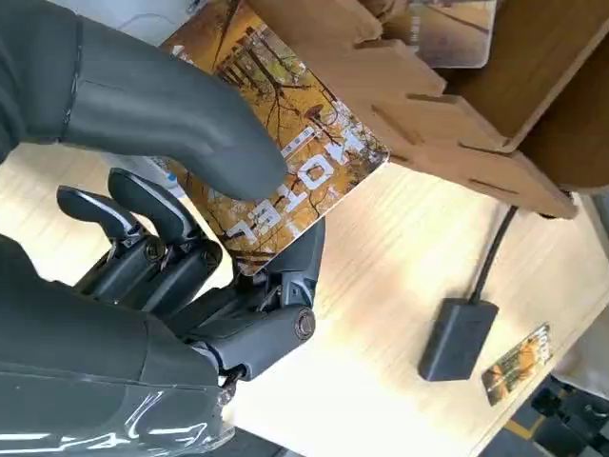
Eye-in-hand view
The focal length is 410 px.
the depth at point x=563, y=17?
around 16.1 cm

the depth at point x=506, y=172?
around 17.2 cm

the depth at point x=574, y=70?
around 14.9 cm

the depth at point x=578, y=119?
around 16.8 cm

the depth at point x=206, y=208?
around 13.1 cm

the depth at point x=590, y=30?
around 14.9 cm

